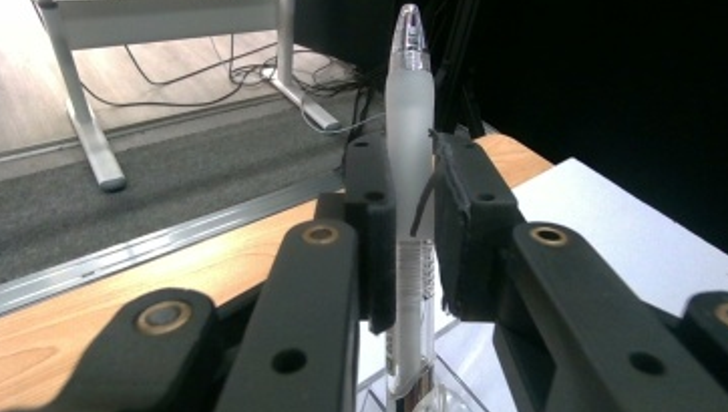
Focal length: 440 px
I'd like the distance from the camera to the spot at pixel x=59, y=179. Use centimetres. 125.6 cm
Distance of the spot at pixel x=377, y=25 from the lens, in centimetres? 158.5 cm
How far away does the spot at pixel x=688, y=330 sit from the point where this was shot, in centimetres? 6.2 cm
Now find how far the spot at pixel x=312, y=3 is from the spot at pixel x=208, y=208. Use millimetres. 919 mm
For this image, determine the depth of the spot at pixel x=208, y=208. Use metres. 1.260 m
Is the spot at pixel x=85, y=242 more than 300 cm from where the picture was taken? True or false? false
